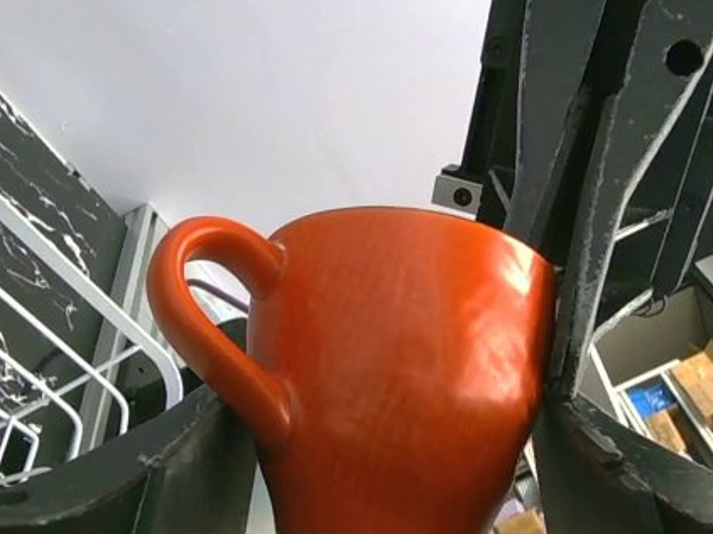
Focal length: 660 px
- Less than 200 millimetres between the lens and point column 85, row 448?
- no
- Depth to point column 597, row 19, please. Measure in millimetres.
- Maybe 146 millimetres.
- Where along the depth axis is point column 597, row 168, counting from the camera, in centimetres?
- Roughly 13.2 centimetres.
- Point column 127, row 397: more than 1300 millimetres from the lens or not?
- no
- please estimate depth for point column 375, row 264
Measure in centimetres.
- I'd say 11.3 centimetres.
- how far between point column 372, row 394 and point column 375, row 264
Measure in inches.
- Roughly 0.9 inches.
